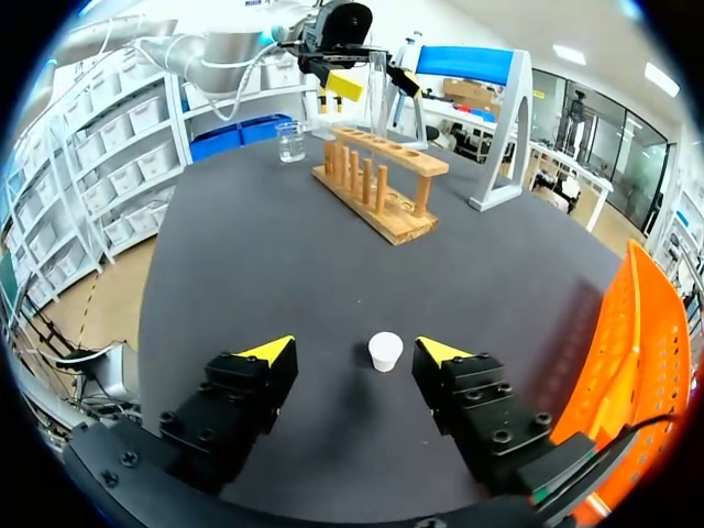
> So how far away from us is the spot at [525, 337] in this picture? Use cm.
15.8
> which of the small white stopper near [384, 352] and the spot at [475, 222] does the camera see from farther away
spot at [475, 222]
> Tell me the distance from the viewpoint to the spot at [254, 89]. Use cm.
126.4
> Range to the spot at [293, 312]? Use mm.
188
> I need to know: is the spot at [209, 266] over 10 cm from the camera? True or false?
True.
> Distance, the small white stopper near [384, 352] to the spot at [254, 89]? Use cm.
188.4
